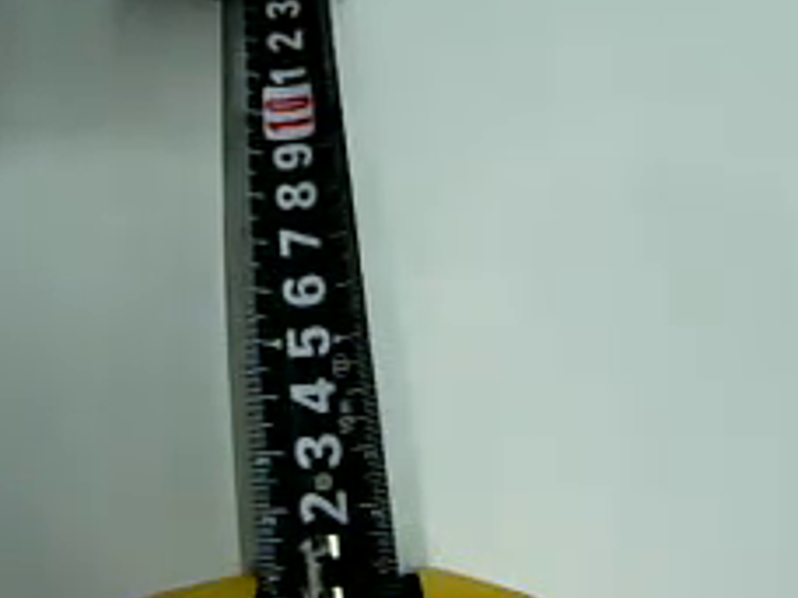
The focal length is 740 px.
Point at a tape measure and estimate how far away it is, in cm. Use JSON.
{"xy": [320, 505], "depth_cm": 11.2}
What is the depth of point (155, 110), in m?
0.16
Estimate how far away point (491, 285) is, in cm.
14.4
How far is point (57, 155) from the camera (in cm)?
15.7
